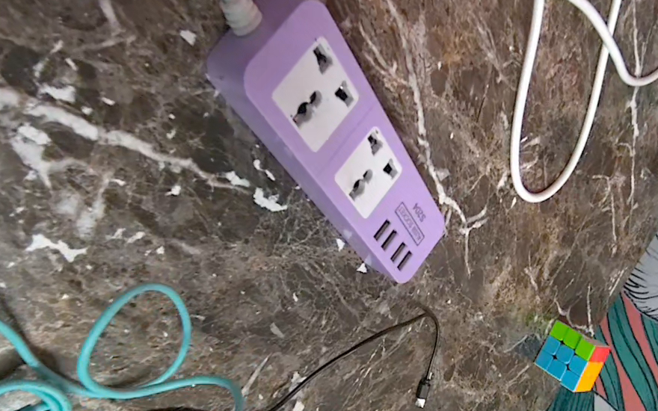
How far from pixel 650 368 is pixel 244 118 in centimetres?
69.7

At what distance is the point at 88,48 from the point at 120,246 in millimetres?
74

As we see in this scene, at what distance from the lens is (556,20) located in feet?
1.22

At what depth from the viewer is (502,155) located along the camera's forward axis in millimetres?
382

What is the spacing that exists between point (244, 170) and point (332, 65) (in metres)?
0.06

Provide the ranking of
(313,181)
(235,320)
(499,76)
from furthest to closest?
(499,76), (235,320), (313,181)

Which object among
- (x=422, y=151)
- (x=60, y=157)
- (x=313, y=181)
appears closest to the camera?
(x=60, y=157)

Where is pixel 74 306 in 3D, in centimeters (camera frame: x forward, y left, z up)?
(23.0, 10.6, -4.2)

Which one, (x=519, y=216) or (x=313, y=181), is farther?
(x=519, y=216)

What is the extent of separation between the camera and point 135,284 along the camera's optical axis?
243 mm

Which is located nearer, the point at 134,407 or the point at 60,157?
the point at 60,157

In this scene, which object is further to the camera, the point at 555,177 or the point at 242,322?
the point at 555,177

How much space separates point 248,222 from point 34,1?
0.377ft

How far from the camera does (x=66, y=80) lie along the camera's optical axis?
0.681 feet

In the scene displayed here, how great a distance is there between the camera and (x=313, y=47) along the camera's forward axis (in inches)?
8.88

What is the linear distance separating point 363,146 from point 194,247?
0.09 metres

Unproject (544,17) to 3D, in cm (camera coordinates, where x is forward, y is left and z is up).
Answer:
(36.2, -15.6, 12.5)

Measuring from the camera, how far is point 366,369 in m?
0.36

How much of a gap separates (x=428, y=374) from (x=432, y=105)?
21.6 cm

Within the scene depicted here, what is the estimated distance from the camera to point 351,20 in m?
0.27

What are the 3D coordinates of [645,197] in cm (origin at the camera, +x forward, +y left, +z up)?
(59.9, -40.7, 1.2)

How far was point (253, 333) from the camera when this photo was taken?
29.0 cm

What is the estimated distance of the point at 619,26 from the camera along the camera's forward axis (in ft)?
1.40
